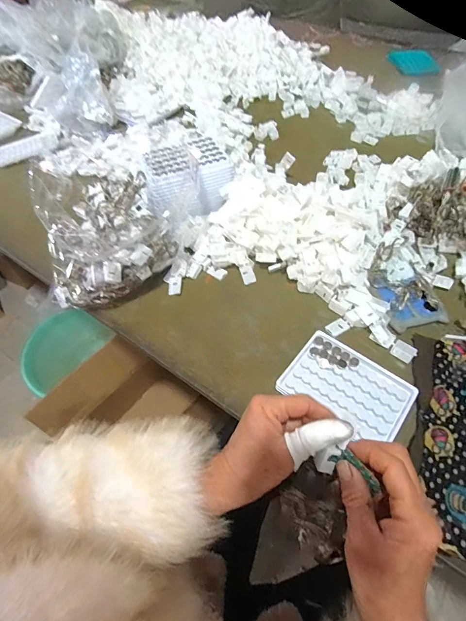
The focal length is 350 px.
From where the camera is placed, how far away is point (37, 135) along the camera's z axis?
0.76m

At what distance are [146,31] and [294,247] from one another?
3.004 feet

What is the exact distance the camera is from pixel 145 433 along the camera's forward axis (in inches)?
12.54

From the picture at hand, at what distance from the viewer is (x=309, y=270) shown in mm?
484

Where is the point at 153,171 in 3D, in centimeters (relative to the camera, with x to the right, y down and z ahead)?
(-11.9, -20.8, 52.6)

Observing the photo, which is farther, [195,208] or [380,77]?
[380,77]

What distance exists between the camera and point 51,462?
29.2 cm

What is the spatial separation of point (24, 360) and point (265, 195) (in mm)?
1029

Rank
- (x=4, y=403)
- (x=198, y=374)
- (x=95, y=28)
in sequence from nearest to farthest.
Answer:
1. (x=198, y=374)
2. (x=95, y=28)
3. (x=4, y=403)

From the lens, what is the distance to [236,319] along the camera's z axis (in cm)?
47.9

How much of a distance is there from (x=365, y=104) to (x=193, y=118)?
1.324ft

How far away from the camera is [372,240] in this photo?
1.680ft

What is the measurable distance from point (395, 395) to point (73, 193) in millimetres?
482

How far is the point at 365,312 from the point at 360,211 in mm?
161

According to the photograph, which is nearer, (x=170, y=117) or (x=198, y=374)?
(x=198, y=374)

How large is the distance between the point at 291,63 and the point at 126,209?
70.5 centimetres

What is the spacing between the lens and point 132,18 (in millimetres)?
1031

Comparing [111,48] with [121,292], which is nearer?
[121,292]

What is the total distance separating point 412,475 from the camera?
10.63 inches

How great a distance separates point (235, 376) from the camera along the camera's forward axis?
1.408 feet

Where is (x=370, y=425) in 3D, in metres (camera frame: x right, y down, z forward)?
(0.145, 0.121, 0.371)

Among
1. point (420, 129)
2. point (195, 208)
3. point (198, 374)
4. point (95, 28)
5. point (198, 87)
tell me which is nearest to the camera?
point (198, 374)

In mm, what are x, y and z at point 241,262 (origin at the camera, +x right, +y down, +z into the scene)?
(12, -70, 510)
